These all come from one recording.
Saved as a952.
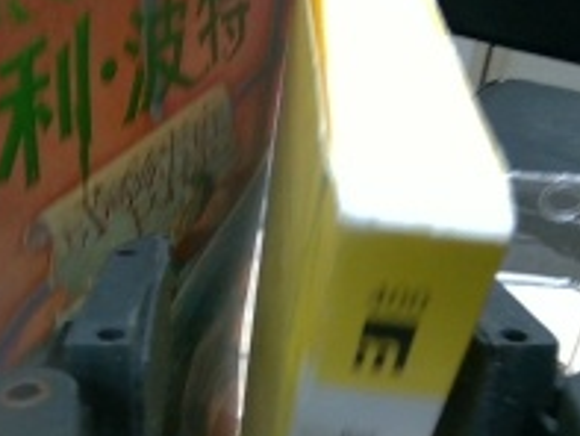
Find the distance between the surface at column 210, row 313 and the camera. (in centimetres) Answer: 19.6
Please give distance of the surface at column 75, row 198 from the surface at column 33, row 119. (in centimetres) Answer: 1.9
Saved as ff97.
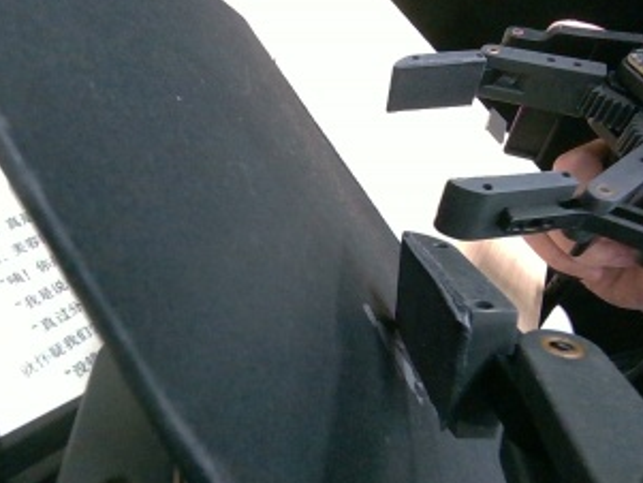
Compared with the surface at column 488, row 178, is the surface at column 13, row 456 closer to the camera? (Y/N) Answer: Y
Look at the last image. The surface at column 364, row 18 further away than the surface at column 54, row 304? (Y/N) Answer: Y
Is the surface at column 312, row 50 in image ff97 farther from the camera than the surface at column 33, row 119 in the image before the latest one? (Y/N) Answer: Y
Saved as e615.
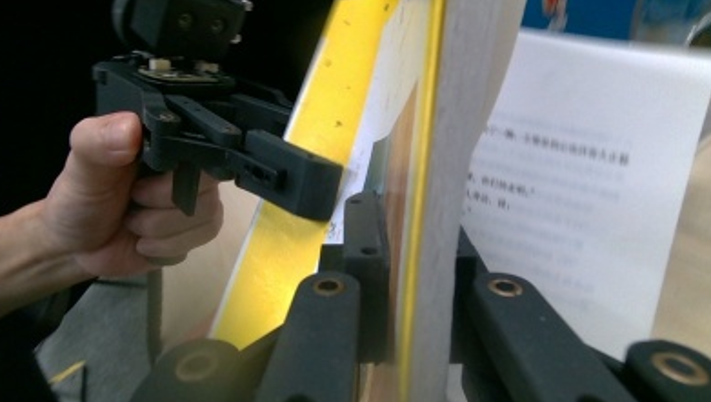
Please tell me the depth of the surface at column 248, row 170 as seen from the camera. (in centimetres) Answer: 15.2
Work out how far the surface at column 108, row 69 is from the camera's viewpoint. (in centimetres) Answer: 19.0
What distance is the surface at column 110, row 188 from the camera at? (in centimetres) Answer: 19.6
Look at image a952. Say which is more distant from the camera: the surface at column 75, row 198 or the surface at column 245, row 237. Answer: surface at column 245, row 237
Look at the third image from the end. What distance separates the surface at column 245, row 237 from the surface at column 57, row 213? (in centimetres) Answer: 10.3
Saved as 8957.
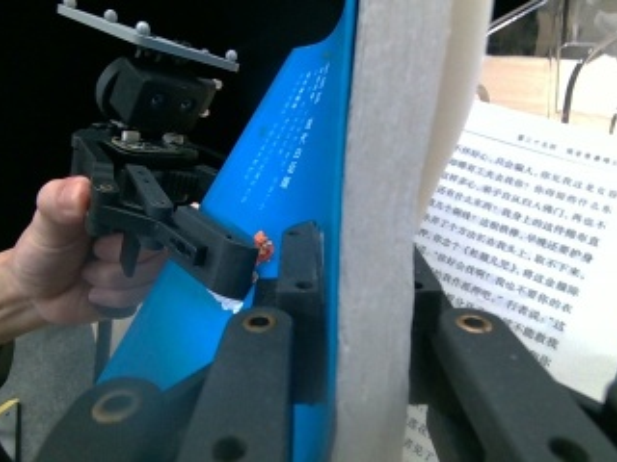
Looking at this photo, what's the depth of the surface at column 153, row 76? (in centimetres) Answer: 21.6
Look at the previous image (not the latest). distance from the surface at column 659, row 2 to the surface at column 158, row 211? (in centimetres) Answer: 33.1
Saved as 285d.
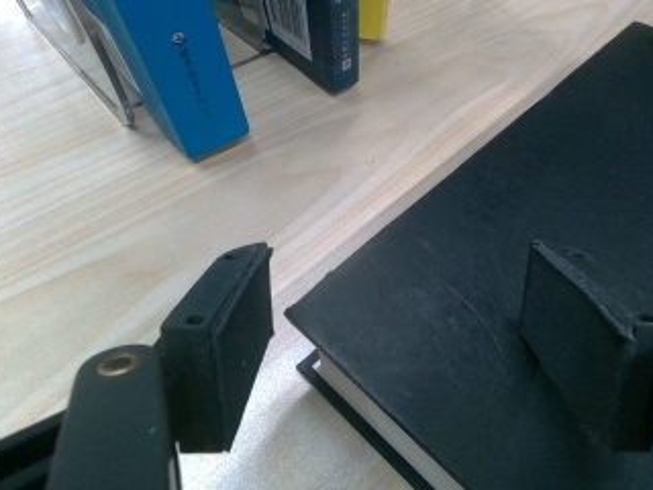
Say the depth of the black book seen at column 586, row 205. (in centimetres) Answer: 13.0
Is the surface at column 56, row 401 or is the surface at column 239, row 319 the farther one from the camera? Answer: surface at column 56, row 401
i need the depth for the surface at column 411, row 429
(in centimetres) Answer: 9.3
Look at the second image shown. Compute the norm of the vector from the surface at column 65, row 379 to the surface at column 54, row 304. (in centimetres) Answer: 2.2
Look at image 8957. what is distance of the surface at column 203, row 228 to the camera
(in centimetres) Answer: 16.0
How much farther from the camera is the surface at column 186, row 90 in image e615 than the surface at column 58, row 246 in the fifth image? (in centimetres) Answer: 3.0
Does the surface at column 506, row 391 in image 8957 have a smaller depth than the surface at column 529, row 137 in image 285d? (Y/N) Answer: Y
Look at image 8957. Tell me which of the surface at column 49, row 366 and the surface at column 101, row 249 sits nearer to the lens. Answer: surface at column 101, row 249
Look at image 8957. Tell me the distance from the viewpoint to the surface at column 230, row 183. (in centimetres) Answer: 19.9
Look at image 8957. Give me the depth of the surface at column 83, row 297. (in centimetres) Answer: 25.2
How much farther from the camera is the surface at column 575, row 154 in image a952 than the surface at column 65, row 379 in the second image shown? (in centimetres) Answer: 91.4
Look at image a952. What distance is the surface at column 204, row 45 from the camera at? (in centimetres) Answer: 14.7
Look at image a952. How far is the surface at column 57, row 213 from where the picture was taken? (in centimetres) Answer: 10.9
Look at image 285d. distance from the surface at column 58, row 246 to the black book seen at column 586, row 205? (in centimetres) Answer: 18.0
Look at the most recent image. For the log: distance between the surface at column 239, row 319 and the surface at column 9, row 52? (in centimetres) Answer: 23.8
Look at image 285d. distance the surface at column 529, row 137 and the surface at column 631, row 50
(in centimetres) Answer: 8.2
